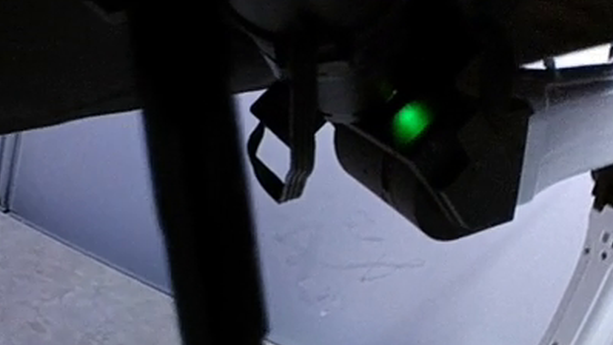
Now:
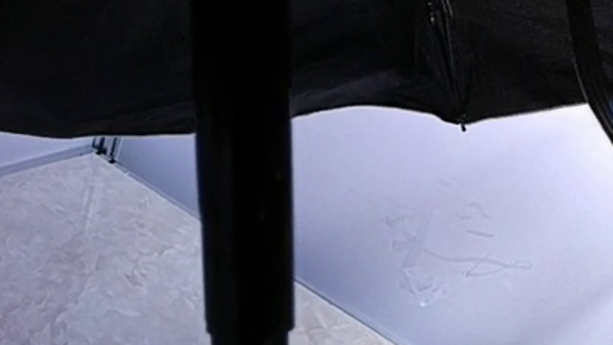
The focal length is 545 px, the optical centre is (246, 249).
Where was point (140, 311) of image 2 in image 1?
out of view
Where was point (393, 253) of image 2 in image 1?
[287, 268]
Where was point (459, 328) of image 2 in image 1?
[362, 332]
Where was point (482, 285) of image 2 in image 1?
[379, 288]
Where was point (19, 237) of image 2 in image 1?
out of view
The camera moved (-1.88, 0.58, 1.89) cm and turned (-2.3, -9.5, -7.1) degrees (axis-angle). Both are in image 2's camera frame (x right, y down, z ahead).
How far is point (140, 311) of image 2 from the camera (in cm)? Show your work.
In image 1: out of view, so can't triangulate
Depth ~ 52.4 cm
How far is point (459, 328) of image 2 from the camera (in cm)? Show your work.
In image 1: (362, 332)
Lens distortion: too large to triangulate
Depth ~ 68.0 cm
